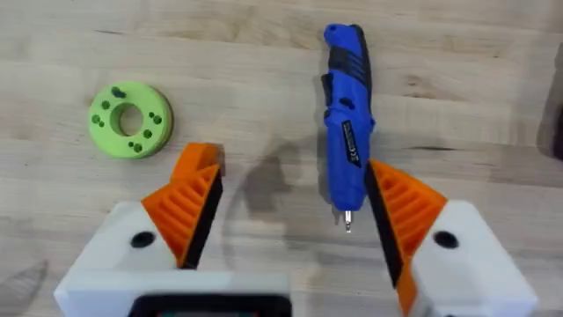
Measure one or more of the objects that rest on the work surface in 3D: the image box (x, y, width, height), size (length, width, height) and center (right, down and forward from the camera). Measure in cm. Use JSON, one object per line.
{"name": "blue electric screwdriver", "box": [321, 24, 55, 208], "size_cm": [21.8, 5.0, 4.5], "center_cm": [7.3, -3.6, 35.6]}
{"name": "green round plastic disc", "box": [88, 81, 84, 77], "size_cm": [9.1, 8.5, 2.4], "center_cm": [-17.0, -4.3, 37.0]}

